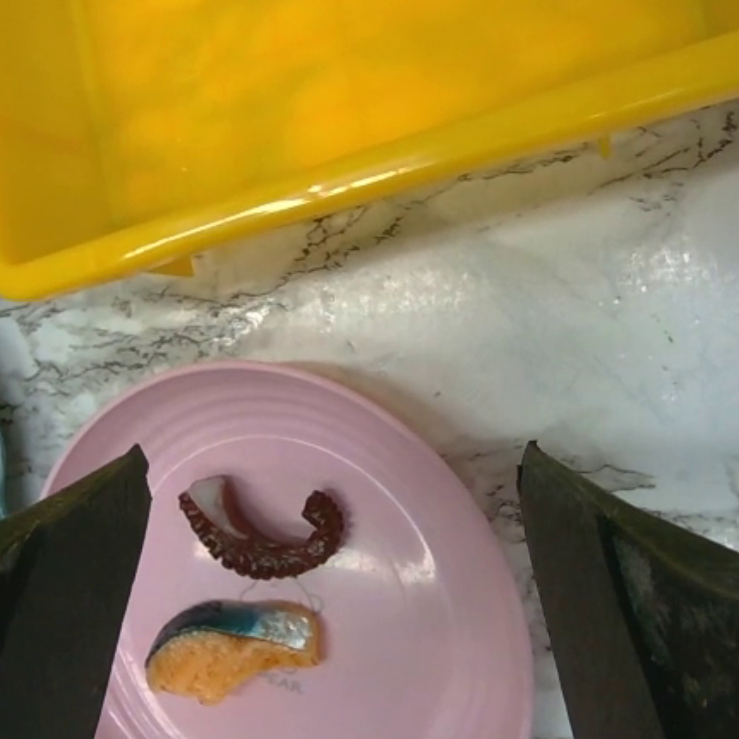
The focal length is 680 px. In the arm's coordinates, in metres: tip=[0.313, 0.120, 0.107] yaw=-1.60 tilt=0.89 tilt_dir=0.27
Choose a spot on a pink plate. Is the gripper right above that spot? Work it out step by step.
Pink plate: pixel (417, 698)
Where the gripper would land: (415, 436)
Error right in the image ≈ -0.006 m
Error up in the image ≈ -0.098 m
Image right, in the arm's axes = (cos(yaw), sin(yaw)) = (cos(-1.60), sin(-1.60)) = (-0.029, -1.000)
Image up, in the arm's axes = (-sin(yaw), cos(yaw)) = (1.000, -0.029)
Move = error right × image right + error up × image up = -0.006 × (-0.029, -1.000) + (-0.098) × (1.000, -0.029) = (-0.098, 0.009) m
Target = tip + move = (0.313, 0.120) + (-0.098, 0.009) = (0.215, 0.129) m
Length of the move = √((-0.098)² + 0.009²) = 0.098 m
Lined up (within 0.02 m)? 0.098 ≥ 0.02, so no
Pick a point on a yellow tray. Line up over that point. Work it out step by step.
Yellow tray: pixel (146, 115)
Where the gripper would land: (415, 436)
Error right in the image ≈ -0.113 m
Error up in the image ≈ 0.121 m
Image right, in the arm's axes = (cos(yaw), sin(yaw)) = (cos(-1.60), sin(-1.60)) = (-0.029, -1.000)
Image up, in the arm's axes = (-sin(yaw), cos(yaw)) = (1.000, -0.029)
Move = error right × image right + error up × image up = -0.113 × (-0.029, -1.000) + 0.121 × (1.000, -0.029) = (0.124, 0.109) m
Target = tip + move = (0.313, 0.120) + (0.124, 0.109) = (0.437, 0.229) m
Length of the move = √(0.124² + 0.109²) = 0.165 m
Already lined up (within 0.02 m)? 0.165 ≥ 0.02, so no
